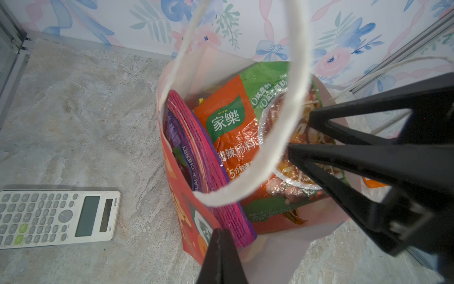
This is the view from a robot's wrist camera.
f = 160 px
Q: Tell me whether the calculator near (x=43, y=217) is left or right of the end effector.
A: left
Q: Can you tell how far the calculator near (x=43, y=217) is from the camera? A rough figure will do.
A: roughly 0.25 meters
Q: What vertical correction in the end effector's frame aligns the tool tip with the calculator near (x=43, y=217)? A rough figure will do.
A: down: 0.12 meters
